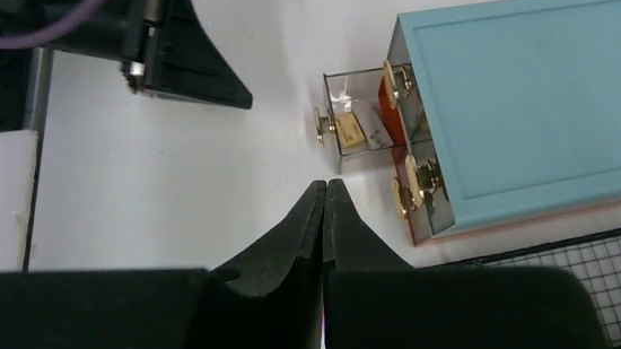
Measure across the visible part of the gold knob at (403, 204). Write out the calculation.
Physical size ≈ 3.5 cm
Opposite edges: (398, 180), (407, 220)
Size in the image = sqrt((407 - 398)^2 + (220 - 180)^2) = 41 px
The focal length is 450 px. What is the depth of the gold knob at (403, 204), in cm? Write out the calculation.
Distance = focal length * physical size / size in the image = 450 * 3.5 / 41 = 38.4 cm
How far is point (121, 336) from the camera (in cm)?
3.1
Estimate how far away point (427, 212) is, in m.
0.344
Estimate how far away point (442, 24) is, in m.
0.337
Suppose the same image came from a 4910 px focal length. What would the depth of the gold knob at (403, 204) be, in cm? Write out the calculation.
Distance = focal length * physical size / size in the image = 4910 * 3.5 / 41 = 419.1 cm
